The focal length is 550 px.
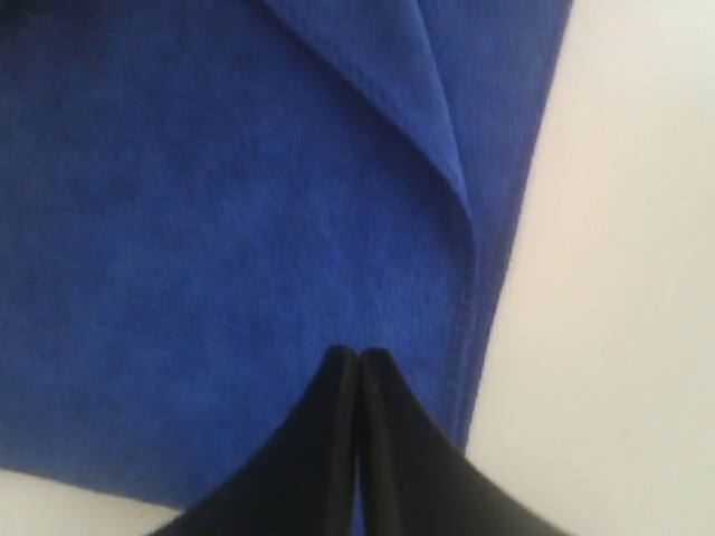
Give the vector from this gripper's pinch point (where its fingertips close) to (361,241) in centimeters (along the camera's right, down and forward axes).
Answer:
(0.2, -3.3, 6.5)

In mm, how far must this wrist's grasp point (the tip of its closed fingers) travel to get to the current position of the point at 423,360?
72

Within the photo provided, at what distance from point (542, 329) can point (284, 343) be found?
8.8 cm

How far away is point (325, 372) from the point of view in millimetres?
102

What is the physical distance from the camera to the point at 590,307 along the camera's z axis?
0.619 ft

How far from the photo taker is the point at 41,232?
0.610 ft

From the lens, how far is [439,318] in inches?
7.36

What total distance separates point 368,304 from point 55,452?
0.118 metres

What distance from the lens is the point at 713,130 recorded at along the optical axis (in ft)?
0.603

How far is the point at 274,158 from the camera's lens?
18.4 cm

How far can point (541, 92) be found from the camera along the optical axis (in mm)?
183

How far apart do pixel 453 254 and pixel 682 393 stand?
3.61 inches

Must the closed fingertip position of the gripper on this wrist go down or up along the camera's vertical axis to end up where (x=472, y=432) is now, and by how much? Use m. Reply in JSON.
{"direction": "down", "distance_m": 0.034}

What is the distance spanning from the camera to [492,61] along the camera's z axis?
0.182m

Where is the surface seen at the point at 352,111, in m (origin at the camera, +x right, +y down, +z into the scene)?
(-0.001, -0.044, 0.182)

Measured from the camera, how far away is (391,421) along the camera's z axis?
0.281ft

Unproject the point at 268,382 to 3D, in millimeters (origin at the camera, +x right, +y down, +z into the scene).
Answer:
(-30, 47, 189)

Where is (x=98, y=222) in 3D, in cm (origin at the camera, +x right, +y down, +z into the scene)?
(-8.6, -0.7, 18.6)

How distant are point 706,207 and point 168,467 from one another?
0.202 meters

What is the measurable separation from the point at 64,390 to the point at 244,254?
77 millimetres

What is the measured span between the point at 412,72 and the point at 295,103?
40 mm

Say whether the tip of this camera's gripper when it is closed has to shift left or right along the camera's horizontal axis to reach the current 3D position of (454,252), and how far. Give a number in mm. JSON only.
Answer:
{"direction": "right", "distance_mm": 34}
